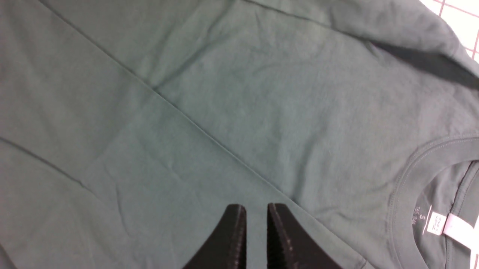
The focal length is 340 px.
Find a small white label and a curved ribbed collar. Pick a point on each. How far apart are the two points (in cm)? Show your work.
Small white label: at (435, 223), depth ≈ 34.0 cm
Curved ribbed collar: at (403, 183), depth ≈ 34.2 cm
Difference across the image ≈ 5.0 cm
Depth difference = 34.2 - 34.0 = 0.2 cm
Distance = sqrt(difference across the image^2 + depth difference^2) = sqrt(5.0^2 + 0.2^2) = 5.0 cm
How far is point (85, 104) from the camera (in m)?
0.301
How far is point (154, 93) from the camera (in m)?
0.313
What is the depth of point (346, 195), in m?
0.330
